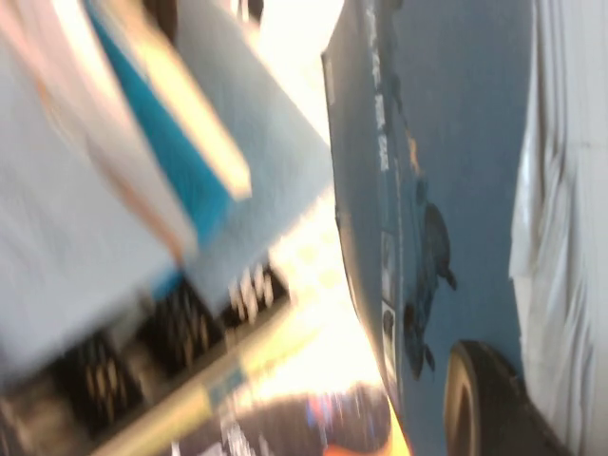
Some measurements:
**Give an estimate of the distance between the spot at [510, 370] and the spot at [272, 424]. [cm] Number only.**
42.0

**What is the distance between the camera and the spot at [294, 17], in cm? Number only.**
62.0

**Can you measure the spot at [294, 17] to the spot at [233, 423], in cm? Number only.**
41.8

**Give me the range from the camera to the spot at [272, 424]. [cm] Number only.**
48.5

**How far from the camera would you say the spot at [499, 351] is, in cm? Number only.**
10.3

